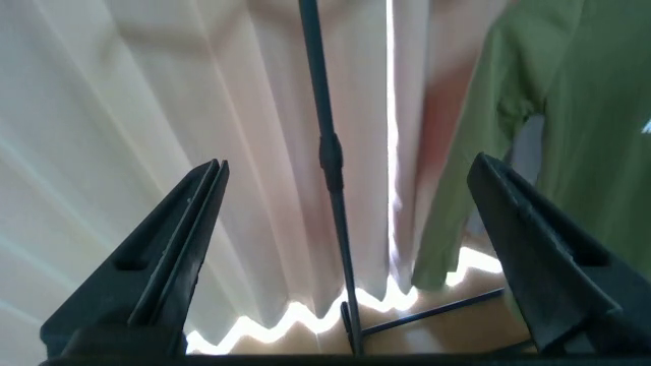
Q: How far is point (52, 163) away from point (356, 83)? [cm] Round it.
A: Approximately 51 cm.
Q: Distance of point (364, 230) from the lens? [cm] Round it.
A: Approximately 81 cm.
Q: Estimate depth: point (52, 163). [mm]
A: Approximately 530 mm.
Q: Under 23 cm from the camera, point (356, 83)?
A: No.
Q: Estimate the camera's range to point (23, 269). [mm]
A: Approximately 675 mm.
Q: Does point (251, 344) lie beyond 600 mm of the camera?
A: Yes.
